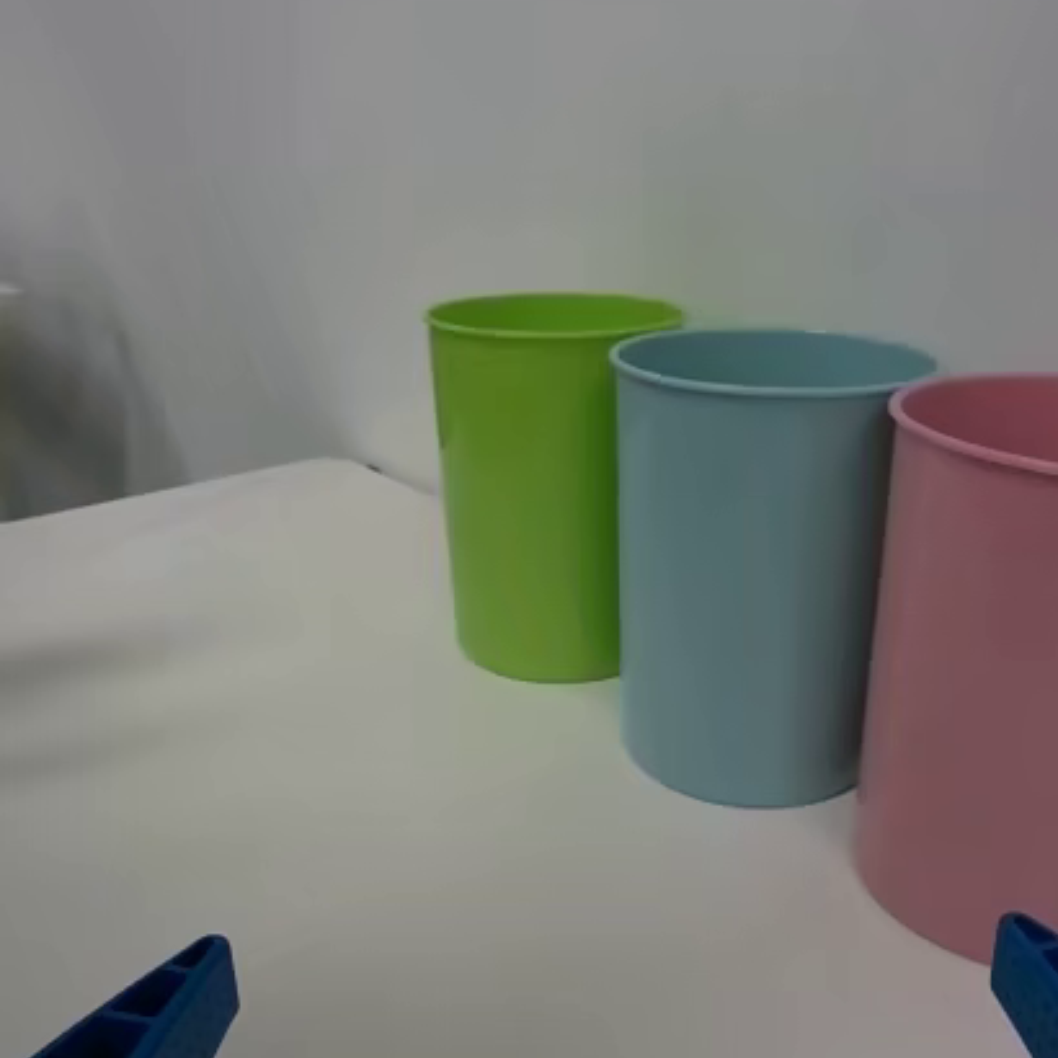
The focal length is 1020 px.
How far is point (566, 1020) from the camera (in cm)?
41.0
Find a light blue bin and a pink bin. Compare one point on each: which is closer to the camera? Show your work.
Light blue bin: pixel (749, 501), depth ≈ 45.8 cm
Pink bin: pixel (1056, 679), depth ≈ 36.8 cm
Depths: 36.8 < 45.8
Closer: pink bin
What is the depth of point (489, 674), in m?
0.671
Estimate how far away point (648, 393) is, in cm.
46.3
